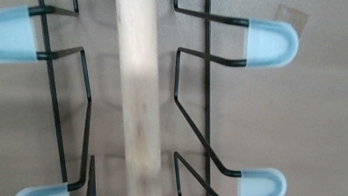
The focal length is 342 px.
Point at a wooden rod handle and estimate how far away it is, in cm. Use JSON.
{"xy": [138, 106], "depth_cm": 11.9}
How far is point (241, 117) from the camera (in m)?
0.312
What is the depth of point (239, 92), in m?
0.305
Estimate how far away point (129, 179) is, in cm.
12.8
